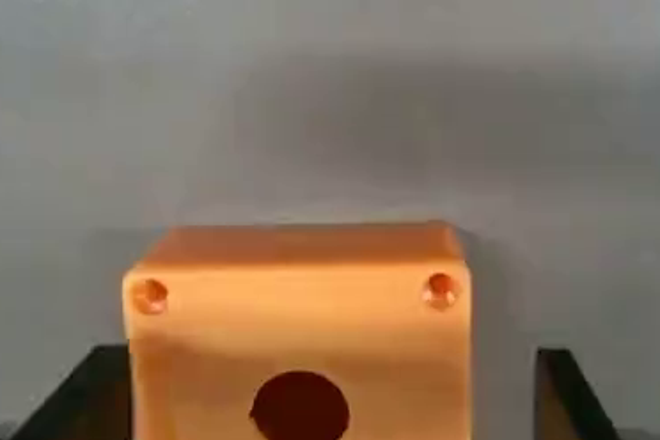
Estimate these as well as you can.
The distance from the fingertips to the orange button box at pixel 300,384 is 0.010m.
